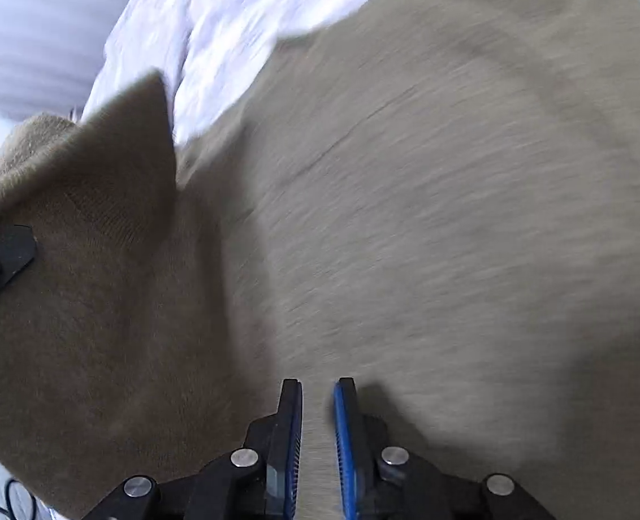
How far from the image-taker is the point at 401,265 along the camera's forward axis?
132 mm

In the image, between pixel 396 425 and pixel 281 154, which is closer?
pixel 396 425

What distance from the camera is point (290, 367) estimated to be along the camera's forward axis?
15.8 centimetres

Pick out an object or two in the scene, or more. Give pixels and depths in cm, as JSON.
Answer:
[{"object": "brown knit sweater", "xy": [463, 199], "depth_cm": 12.0}]

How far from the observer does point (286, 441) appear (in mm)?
83

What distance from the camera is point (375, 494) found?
6.6 centimetres

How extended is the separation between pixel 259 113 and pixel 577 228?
0.190 metres

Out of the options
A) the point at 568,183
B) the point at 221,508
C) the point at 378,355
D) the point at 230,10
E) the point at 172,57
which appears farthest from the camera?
the point at 172,57

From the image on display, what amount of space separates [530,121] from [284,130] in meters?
0.132

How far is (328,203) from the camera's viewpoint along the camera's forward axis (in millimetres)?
162

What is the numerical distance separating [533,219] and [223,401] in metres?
0.171

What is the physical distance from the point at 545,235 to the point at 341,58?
5.49 inches

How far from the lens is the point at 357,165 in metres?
0.154

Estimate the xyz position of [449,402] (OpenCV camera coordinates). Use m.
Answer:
(0.045, 0.048, 0.107)

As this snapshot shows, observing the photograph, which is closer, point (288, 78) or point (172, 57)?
point (288, 78)

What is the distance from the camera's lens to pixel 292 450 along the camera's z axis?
0.081 meters

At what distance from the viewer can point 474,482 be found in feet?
0.218

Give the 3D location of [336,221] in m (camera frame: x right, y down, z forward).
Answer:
(0.008, -0.018, 0.158)
